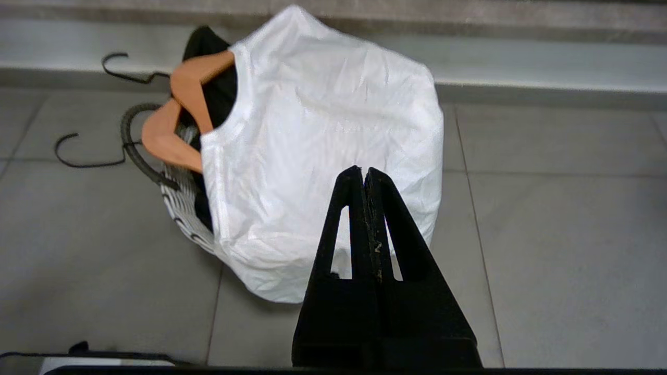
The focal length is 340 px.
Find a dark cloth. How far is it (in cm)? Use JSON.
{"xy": [207, 43], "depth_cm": 57.1}
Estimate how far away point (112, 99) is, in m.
0.940
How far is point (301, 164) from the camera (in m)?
0.470
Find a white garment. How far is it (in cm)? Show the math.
Pixel: (336, 108)
Edge pixels: (201, 151), (441, 159)
Apparent span = sqrt((441 - 201)**2 + (159 - 151)**2) = 240 px
Real span ~ 31.6 cm
Depth = focal length * real span / apparent span = 340 * 31.6 / 240 = 44.8 cm
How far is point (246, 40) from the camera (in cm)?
55.4
